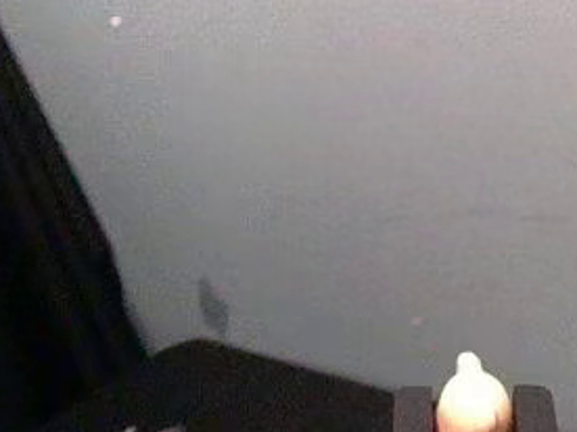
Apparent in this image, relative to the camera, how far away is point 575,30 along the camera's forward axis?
0.425 meters

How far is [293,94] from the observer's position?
0.651 meters

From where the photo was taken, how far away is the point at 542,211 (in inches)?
19.85

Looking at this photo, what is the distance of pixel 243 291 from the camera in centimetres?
86.7

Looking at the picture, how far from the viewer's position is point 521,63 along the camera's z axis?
0.465 m

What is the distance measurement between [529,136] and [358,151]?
0.541ft

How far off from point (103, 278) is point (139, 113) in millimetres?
303

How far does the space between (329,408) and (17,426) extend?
0.501 meters

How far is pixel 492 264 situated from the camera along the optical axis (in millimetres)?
562

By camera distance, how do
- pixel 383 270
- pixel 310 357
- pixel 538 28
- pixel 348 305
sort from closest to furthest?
pixel 538 28 < pixel 383 270 < pixel 348 305 < pixel 310 357

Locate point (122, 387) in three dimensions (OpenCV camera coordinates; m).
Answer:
(-0.176, 0.185, 0.957)

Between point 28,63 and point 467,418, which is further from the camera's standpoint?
point 28,63

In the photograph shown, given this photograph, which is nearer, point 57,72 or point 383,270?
point 383,270

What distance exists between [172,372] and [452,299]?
1.401 ft

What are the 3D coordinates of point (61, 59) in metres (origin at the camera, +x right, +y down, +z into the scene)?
(-0.245, -0.174, 0.946)

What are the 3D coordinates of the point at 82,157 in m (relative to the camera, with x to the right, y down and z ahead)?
(-0.238, -0.071, 1.023)

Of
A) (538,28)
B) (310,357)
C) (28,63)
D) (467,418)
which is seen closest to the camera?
(467,418)

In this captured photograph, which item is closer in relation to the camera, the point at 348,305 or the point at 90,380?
the point at 348,305

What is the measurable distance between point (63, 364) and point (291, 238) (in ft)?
1.533

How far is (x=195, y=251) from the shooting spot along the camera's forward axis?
909 mm

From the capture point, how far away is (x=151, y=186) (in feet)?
3.020

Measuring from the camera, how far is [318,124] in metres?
0.641

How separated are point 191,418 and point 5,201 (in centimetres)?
38.3
